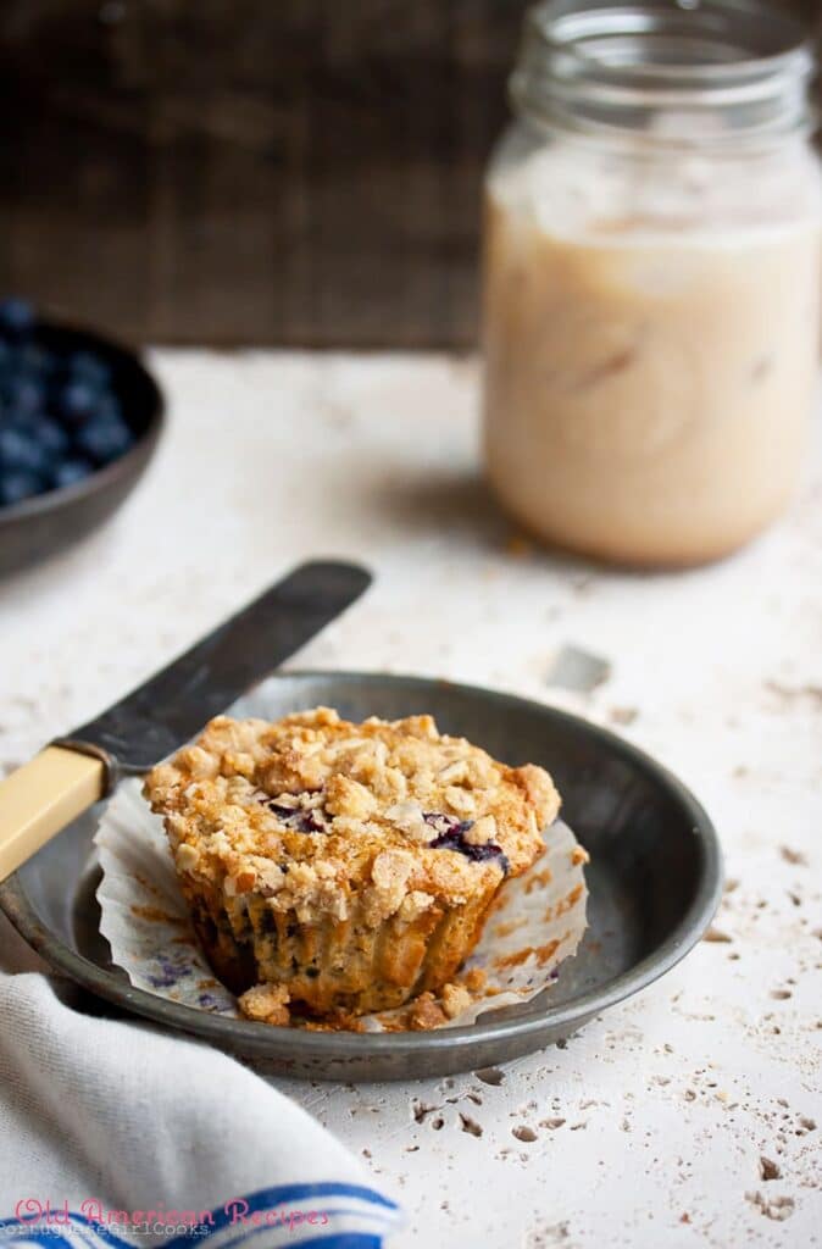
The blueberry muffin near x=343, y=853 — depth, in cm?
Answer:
The depth is 45.6 cm.
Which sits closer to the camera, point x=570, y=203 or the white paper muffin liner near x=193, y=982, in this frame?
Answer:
I'd say the white paper muffin liner near x=193, y=982.
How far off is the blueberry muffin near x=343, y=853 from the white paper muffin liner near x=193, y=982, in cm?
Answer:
Close to 4.4 cm.
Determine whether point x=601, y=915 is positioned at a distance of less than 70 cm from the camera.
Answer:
yes
